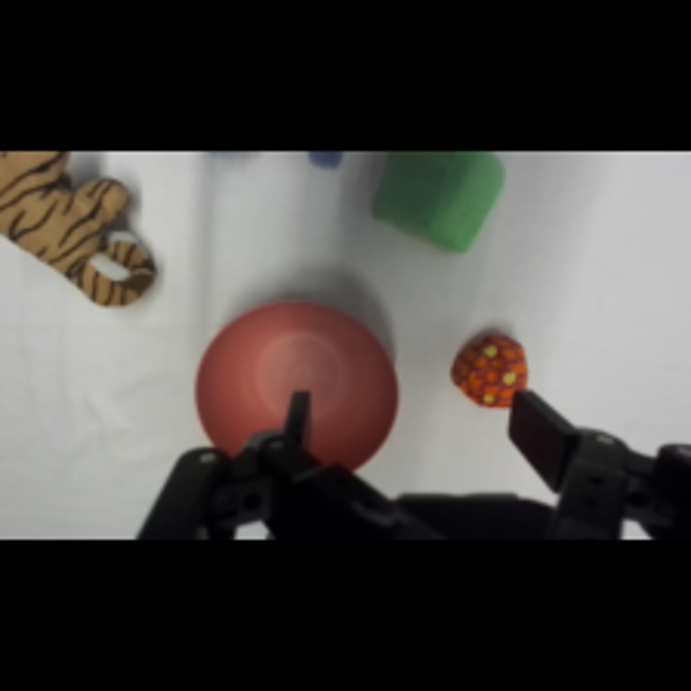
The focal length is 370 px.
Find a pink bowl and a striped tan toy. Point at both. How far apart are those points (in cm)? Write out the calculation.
Pink bowl: pixel (248, 377), depth ≈ 36.8 cm
Striped tan toy: pixel (63, 226), depth ≈ 27.9 cm
Gap across the image ≈ 16.6 cm
Depth gap = 36.8 − 27.9 = 8.9 cm
Distance = √(gap across the image² + depth gap²) = √(16.6² + 8.9²) = 18.8 cm
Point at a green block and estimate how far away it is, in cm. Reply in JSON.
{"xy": [442, 198], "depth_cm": 29.4}
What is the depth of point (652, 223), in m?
0.348
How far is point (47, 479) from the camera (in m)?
0.408
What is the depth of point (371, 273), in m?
0.355
